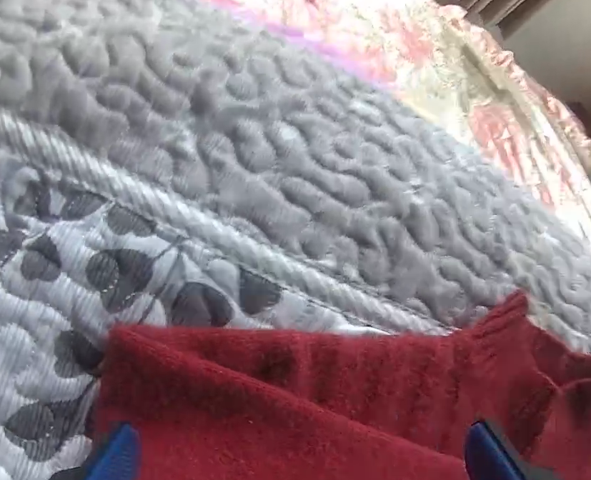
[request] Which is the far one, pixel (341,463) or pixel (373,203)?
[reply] Pixel (373,203).
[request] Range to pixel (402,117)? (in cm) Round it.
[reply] 27 cm.
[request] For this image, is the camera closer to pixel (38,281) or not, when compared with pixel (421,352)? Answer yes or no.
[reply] Yes.
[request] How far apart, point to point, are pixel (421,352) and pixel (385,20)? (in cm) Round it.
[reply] 77 cm.
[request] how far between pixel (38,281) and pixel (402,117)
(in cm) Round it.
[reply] 23 cm.
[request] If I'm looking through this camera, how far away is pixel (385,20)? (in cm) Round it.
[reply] 79 cm.
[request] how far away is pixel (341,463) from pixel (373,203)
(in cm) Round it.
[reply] 13 cm.
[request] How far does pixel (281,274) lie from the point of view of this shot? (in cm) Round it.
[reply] 20 cm.
